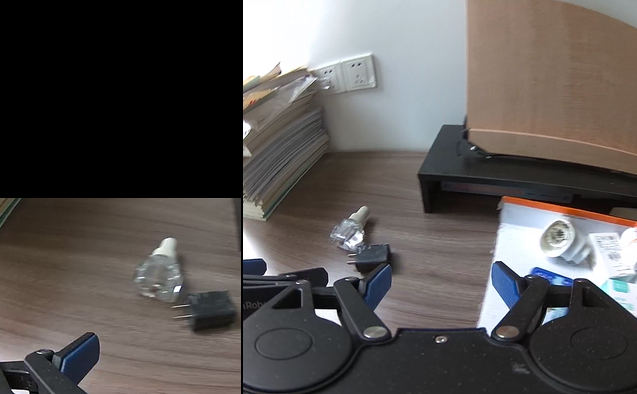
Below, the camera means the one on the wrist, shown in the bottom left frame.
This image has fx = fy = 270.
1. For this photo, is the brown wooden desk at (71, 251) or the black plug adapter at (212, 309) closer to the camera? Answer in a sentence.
Between the black plug adapter at (212, 309) and the brown wooden desk at (71, 251), the nearer to the camera turns out to be the black plug adapter.
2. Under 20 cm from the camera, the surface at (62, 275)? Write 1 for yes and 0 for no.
0
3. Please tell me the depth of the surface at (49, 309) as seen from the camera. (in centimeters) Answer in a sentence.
The estimated depth of the surface at (49, 309) from the camera is 28.5 cm.
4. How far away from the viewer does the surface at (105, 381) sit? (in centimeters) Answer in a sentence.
Measured from the camera, the surface at (105, 381) is 23.6 cm away.
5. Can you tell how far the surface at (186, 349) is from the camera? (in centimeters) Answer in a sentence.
In camera coordinates, the surface at (186, 349) has a depth of 25.1 cm.
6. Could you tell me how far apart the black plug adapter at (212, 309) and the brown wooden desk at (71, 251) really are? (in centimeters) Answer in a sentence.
The actual distance between the black plug adapter at (212, 309) and the brown wooden desk at (71, 251) is close to 18.7 cm.
